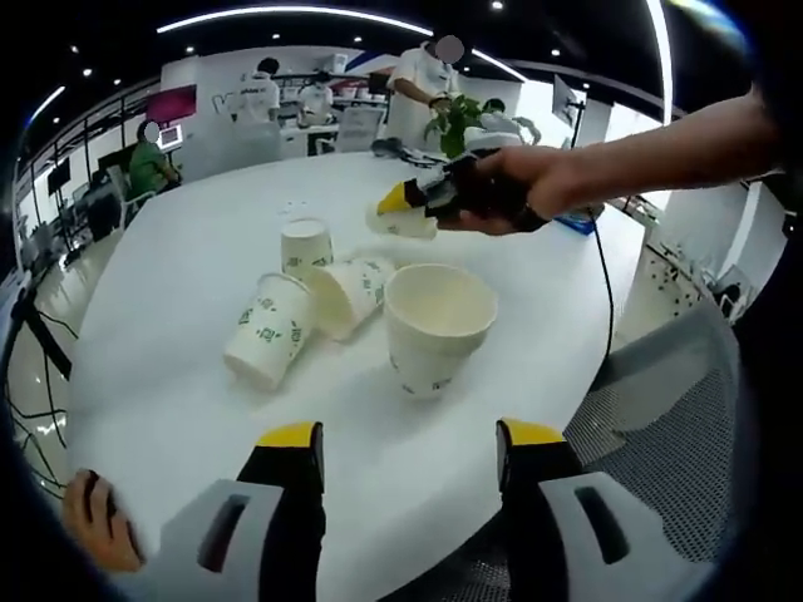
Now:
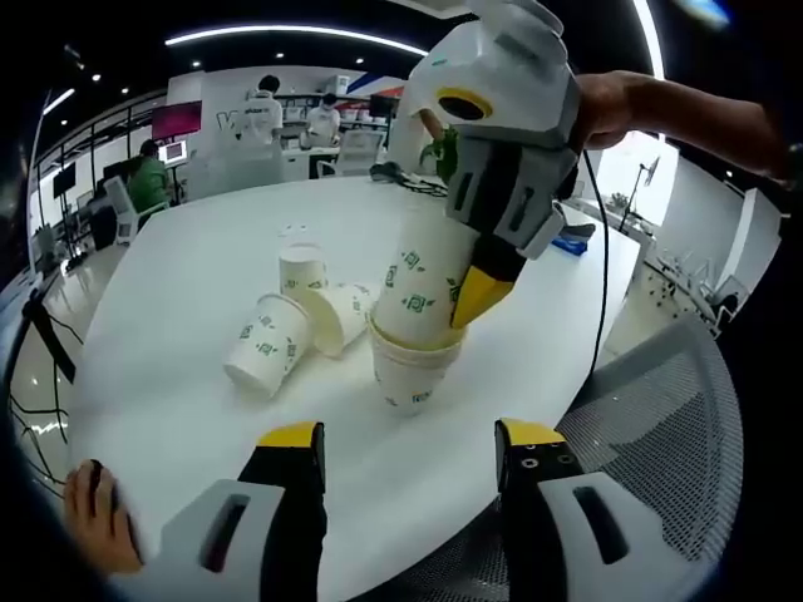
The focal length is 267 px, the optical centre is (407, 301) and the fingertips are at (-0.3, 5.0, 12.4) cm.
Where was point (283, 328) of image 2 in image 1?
[286, 310]
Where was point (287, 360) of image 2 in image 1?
[292, 346]
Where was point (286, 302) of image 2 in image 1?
[289, 282]
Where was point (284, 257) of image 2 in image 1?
[286, 233]
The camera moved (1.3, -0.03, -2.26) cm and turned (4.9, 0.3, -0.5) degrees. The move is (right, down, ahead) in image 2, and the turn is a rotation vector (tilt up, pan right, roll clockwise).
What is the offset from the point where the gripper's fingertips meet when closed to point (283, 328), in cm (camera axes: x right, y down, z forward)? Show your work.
In image 1: (286, 310)
Lens distortion: small
With the camera's turn undone = (286, 310) rotated by (-4.9, -0.3, 0.5) degrees = (283, 332)
Parallax in y = 332 - 328 = 4 px, too small to triangulate
Depth by eye: about 22.2 cm
Right of the camera: about -11.2 cm
Down from the camera: about 2.4 cm
From the fingertips = (right, down, depth) - fingertips = (-11.2, 2.4, 22.2) - (-0.3, 5.0, 12.4) = (-10.9, -2.6, 9.8) cm
Would closing now pinch that exact spot? no
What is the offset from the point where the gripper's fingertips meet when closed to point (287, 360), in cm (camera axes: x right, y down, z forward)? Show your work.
In image 1: (292, 346)
Lens distortion: small
With the camera's turn undone = (292, 346) rotated by (-4.9, -0.3, 0.5) degrees = (288, 369)
Parallax in y = 369 - 360 = 9 px, too small to triangulate
Depth by eye: about 21.9 cm
Right of the camera: about -10.8 cm
Down from the camera: about 5.3 cm
From the fingertips = (right, down, depth) - fingertips = (-10.8, 5.3, 21.9) - (-0.3, 5.0, 12.4) = (-10.5, 0.3, 9.5) cm
Would closing now pinch that exact spot? no
